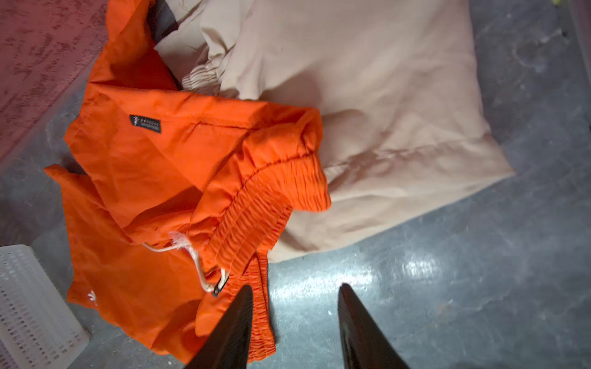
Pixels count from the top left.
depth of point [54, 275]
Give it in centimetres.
About 49.6 centimetres.
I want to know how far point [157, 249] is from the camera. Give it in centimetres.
About 32.1 centimetres.
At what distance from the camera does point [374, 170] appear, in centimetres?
About 18.4 centimetres.
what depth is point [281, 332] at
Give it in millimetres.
About 304 millimetres.
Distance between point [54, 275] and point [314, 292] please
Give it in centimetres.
About 64.3 centimetres.
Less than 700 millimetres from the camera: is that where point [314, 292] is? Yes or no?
Yes.
